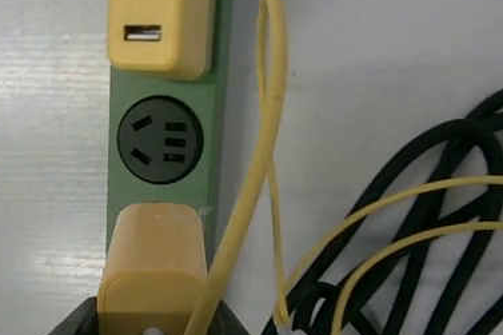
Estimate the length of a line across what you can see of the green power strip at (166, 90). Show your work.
Physical size ≈ 4.7 cm
Opposite edges: (111, 89), (225, 92)
Size in pixels = √((225 - 111)² + (92 - 89)²) = 114 px
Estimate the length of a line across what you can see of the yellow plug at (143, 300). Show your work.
Physical size ≈ 2.3 cm
Opposite edges: (99, 290), (190, 312)
Size in pixels = √((190 - 99)² + (312 - 290)²) = 94 px
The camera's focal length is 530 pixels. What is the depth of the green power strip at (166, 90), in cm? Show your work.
Distance = focal length · physical size / size in pixels = 530 · 4.7 / 114 = 21.9 cm
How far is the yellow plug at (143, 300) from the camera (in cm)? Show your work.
Distance = focal length · physical size / size in pixels = 530 · 2.3 / 94 = 13.0 cm
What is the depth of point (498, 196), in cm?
20.9
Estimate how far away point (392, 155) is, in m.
0.228
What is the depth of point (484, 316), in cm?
22.2
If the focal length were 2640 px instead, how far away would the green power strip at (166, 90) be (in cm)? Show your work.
Distance = focal length · physical size / size in pixels = 2640 · 4.7 / 114 = 108.8 cm
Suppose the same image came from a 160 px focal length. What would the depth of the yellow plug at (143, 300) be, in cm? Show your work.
Distance = focal length · physical size / size in pixels = 160 · 2.3 / 94 = 3.9 cm
